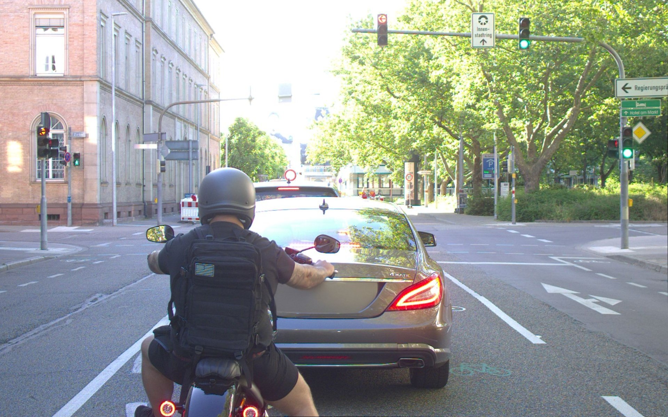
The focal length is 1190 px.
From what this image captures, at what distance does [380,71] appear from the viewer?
7476 centimetres

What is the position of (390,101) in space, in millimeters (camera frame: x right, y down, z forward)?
(3796, -6573, 77065)

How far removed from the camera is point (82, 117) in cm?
4835

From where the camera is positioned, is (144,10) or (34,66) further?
(144,10)

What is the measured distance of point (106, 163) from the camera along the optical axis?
159ft

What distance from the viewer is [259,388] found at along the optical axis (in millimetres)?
5088

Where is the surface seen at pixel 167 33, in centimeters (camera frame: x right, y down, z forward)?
(-870, -899, 6300)

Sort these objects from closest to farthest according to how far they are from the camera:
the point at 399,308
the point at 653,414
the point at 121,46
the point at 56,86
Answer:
the point at 399,308
the point at 653,414
the point at 56,86
the point at 121,46

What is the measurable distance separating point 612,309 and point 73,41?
37216 millimetres

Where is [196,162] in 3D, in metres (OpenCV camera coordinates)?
(-8.75, -2.72, 77.35)

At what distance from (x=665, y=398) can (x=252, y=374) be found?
16.2 feet

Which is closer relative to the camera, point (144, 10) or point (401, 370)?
point (401, 370)

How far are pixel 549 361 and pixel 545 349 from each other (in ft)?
2.75

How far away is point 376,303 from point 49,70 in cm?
4284

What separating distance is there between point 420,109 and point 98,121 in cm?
2875

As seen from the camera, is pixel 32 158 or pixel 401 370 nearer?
pixel 401 370

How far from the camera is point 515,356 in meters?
10.8

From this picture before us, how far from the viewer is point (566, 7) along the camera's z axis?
4938cm

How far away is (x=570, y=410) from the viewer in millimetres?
8266

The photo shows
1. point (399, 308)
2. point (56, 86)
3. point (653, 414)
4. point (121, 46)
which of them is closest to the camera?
point (399, 308)

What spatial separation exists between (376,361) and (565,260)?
763 inches

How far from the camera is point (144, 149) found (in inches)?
2263

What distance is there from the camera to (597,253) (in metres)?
29.4
